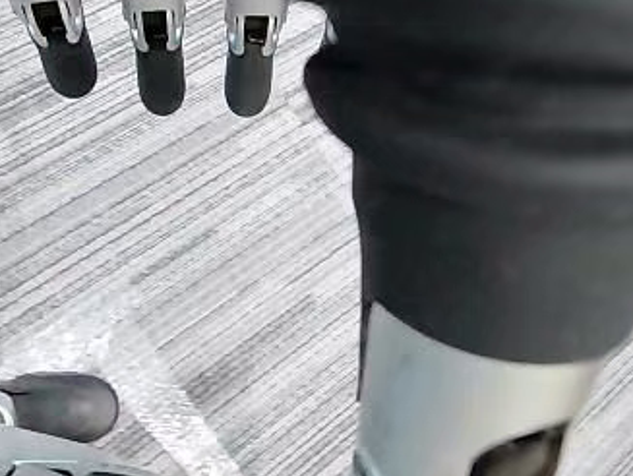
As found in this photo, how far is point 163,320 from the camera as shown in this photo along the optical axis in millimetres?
584

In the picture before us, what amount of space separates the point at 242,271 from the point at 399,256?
56.4 cm

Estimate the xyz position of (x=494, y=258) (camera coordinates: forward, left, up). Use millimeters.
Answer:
(65, -18, -2)

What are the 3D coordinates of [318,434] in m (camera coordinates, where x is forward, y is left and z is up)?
(0.632, -0.001, -0.211)

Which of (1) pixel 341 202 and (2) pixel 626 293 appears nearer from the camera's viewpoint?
(2) pixel 626 293

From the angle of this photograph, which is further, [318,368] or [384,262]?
[318,368]

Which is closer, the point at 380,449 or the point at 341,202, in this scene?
the point at 380,449

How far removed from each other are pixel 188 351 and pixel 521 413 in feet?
1.791

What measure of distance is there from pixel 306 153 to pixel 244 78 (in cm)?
49.5

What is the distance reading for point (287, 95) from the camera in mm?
683

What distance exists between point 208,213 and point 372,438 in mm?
553

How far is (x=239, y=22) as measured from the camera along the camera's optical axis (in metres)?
0.171

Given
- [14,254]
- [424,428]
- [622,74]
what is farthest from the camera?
[14,254]

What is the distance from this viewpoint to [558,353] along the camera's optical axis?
7.2 cm

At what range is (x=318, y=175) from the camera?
0.679 metres

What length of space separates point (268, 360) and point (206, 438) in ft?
0.336

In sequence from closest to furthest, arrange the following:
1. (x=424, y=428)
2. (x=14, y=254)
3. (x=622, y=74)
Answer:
(x=622, y=74), (x=424, y=428), (x=14, y=254)

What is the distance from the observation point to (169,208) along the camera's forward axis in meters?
0.606

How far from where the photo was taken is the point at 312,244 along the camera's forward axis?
662mm

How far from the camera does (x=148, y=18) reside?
0.178 m

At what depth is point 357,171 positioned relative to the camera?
7.3cm

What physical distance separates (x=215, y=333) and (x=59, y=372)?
0.162 metres

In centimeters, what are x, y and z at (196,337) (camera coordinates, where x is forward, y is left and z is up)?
(59.5, 12.5, -10.4)
